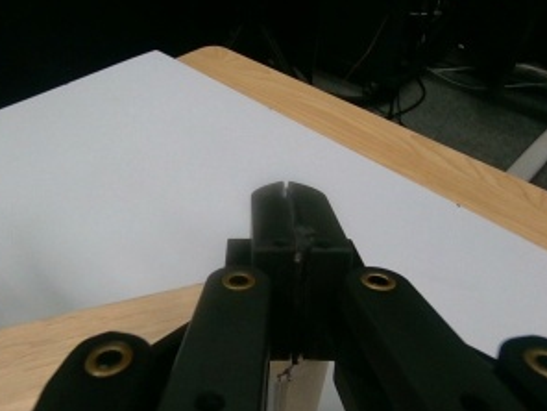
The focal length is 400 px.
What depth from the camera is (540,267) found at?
286 millimetres

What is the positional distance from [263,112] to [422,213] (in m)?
0.187

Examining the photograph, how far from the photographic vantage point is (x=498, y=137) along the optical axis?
4.889ft

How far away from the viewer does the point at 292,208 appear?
0.093m

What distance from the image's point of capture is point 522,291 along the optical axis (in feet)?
0.889

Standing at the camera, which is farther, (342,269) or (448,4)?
(448,4)

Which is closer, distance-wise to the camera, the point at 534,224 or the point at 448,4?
the point at 534,224

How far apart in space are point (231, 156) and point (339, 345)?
29.1 cm

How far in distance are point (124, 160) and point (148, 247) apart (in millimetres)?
105

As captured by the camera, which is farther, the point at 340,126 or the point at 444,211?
the point at 340,126

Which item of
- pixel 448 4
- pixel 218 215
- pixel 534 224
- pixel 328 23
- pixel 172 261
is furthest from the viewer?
pixel 448 4

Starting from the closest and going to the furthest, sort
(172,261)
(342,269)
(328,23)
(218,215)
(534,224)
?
(342,269)
(172,261)
(218,215)
(534,224)
(328,23)

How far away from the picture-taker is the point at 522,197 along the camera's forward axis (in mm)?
366

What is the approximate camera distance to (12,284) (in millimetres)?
253

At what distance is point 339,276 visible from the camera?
79 millimetres

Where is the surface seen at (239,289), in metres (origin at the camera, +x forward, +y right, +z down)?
(0.069, -0.006, 0.014)

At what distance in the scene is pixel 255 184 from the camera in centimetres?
33.2

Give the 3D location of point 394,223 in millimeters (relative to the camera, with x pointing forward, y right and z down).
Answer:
(309, 90, 13)

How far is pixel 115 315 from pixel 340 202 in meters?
0.248

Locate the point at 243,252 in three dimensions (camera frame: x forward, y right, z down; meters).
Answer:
(0.089, -0.007, 0.010)

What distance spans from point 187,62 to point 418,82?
1.465m

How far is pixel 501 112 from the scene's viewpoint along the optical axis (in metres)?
1.608

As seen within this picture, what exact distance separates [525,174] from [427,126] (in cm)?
35.7
